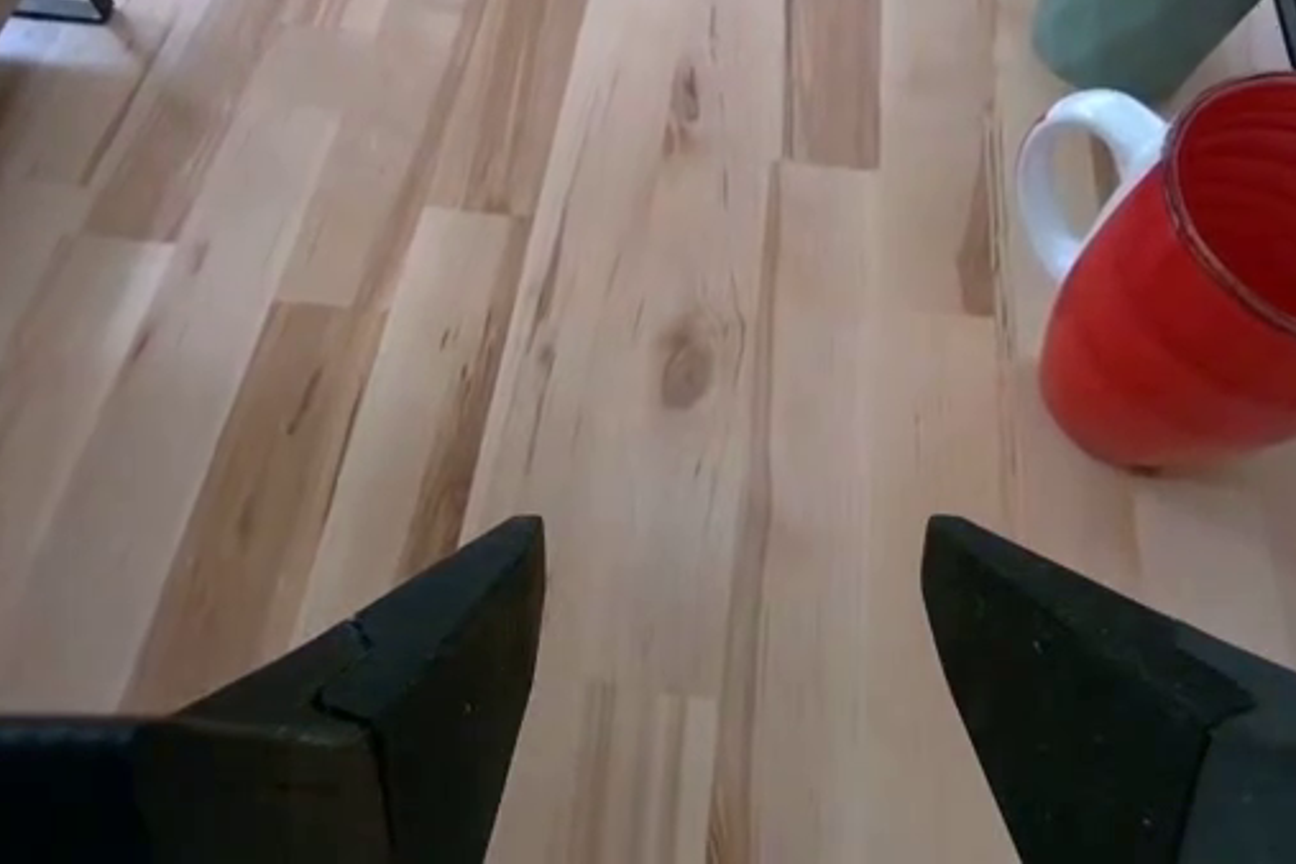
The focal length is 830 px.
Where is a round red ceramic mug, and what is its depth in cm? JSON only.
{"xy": [1202, 259], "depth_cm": 19.3}
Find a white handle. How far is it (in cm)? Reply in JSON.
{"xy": [1105, 113], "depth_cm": 23.3}
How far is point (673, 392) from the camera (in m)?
0.29
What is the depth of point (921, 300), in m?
0.31
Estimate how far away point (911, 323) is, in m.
0.31
